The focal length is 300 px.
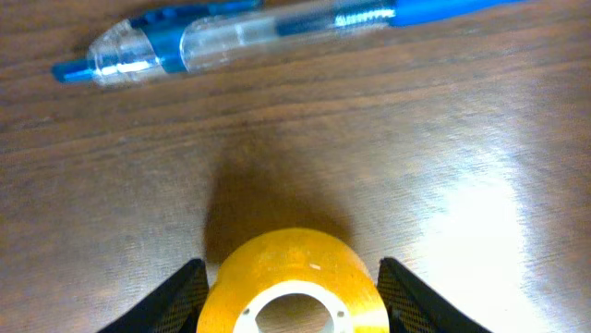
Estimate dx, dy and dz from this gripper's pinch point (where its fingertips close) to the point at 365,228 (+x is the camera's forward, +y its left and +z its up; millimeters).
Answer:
(9, -25, 12)

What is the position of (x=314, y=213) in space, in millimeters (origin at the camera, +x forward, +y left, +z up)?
(101, -6, -15)

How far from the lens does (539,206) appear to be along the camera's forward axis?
0.353 ft

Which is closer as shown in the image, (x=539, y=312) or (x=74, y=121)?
(x=74, y=121)

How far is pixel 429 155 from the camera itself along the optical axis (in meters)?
0.099

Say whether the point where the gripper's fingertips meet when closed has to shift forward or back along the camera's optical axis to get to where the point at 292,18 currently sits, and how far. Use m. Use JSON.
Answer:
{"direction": "back", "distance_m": 0.018}

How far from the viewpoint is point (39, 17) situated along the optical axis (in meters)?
0.080

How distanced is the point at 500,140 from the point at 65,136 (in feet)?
0.450

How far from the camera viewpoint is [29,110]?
8.5cm

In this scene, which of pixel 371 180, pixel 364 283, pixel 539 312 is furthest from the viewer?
pixel 539 312

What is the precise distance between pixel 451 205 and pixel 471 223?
0.037 feet

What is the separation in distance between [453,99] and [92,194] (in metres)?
0.118

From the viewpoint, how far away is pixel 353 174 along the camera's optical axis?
0.323ft

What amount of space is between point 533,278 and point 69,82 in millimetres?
174

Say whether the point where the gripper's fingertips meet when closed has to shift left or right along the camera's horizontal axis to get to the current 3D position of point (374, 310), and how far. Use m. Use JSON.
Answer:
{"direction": "right", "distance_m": 0.021}

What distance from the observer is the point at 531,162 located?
0.337 feet

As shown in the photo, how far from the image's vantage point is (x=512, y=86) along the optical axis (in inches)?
3.74

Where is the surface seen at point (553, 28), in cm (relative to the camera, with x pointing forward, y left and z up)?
(9.1, -7.9, 4.3)

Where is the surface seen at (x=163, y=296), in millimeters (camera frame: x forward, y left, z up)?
(68, 30, -30)

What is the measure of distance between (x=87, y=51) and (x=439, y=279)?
0.138m

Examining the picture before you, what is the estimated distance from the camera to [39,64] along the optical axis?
83 mm

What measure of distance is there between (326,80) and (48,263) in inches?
4.25

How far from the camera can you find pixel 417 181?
0.101 metres

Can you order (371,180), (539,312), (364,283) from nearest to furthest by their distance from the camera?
(364,283) < (371,180) < (539,312)

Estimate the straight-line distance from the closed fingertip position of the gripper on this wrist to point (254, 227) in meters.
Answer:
0.020

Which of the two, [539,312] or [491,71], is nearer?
[491,71]
